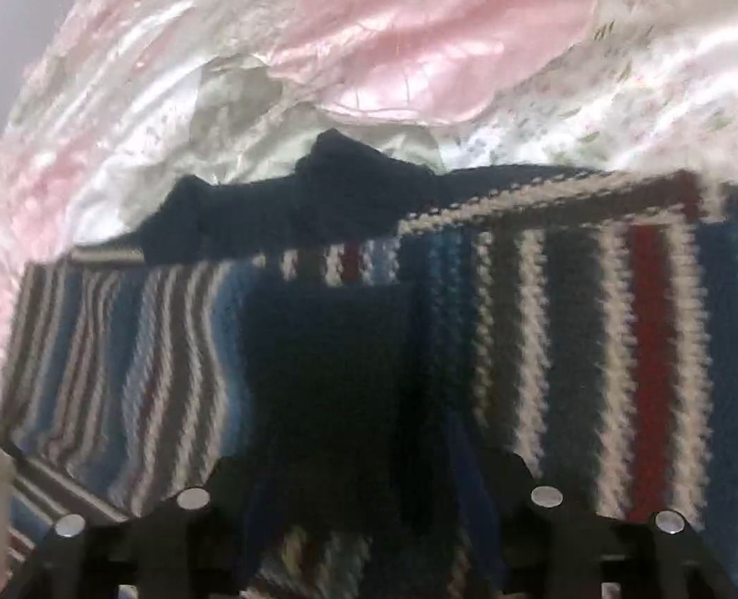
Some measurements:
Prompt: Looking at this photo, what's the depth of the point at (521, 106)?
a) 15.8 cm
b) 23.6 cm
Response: a

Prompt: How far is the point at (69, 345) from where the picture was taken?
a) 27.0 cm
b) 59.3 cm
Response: a

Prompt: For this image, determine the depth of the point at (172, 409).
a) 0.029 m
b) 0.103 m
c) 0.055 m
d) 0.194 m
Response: d

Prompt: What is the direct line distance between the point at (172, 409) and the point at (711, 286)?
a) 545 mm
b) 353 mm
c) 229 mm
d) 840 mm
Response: c

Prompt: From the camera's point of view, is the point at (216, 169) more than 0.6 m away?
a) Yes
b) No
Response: b

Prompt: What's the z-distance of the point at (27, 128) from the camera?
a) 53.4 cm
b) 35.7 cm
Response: a

